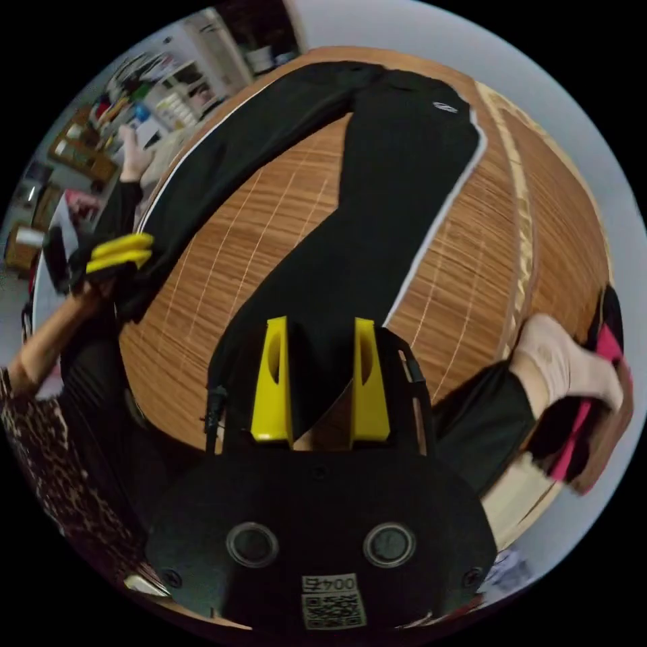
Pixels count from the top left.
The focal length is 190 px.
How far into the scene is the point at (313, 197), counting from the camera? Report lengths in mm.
Approximately 239mm
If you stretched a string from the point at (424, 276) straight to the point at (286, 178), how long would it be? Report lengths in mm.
Approximately 260mm
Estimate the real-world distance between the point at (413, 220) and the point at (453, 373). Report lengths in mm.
Approximately 214mm
